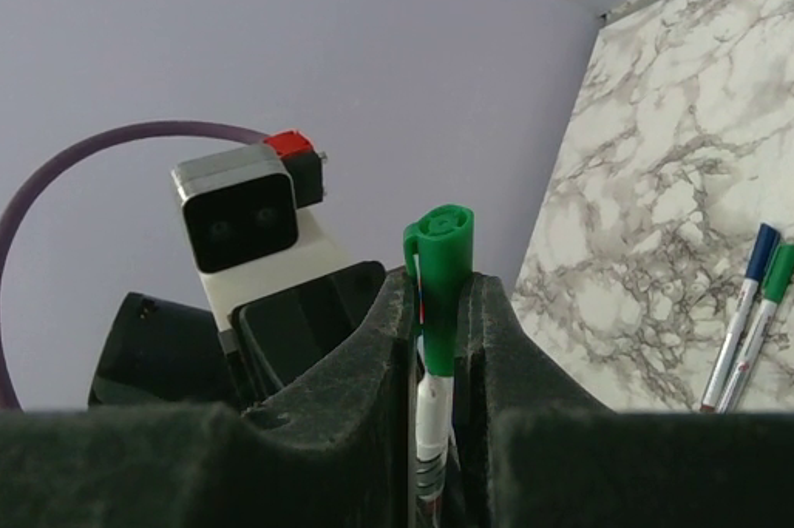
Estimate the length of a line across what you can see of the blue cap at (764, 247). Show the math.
Real size ≈ 3.8 cm
Edge pixels: (753, 280), (771, 227)
Apparent size = sqrt((771 - 753)^2 + (280 - 227)^2) = 56 px
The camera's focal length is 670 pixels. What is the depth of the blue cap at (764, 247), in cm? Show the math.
Depth = focal length * real size / apparent size = 670 * 3.8 / 56 = 45.5 cm
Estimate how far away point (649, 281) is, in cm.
58.6
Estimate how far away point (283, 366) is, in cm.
23.8
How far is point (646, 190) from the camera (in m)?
0.641
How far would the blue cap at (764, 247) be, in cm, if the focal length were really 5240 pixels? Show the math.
Depth = focal length * real size / apparent size = 5240 * 3.8 / 56 = 355.6 cm
